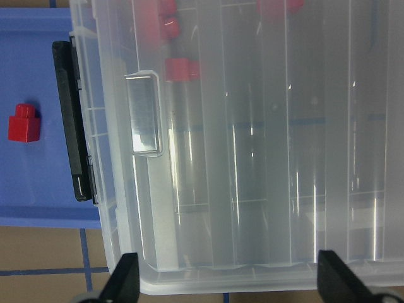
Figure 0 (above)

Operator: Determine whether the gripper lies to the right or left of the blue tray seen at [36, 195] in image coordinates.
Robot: right
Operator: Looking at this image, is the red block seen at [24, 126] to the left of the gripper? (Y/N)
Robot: Y.
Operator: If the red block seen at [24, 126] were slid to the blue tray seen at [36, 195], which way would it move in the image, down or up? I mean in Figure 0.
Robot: down
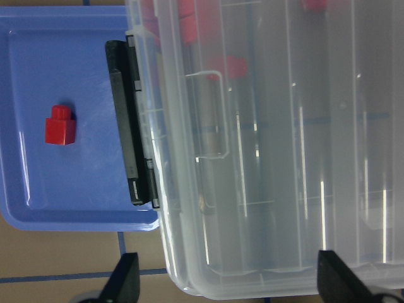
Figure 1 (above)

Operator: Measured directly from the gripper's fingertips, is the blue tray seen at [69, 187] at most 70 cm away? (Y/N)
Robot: Y.
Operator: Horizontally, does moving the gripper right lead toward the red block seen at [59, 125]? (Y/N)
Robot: N.
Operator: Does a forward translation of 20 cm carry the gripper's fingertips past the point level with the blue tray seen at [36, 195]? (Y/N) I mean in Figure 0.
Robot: N.
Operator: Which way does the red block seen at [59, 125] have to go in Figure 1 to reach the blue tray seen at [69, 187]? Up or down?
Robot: down
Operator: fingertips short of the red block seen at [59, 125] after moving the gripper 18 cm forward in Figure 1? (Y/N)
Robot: Y.
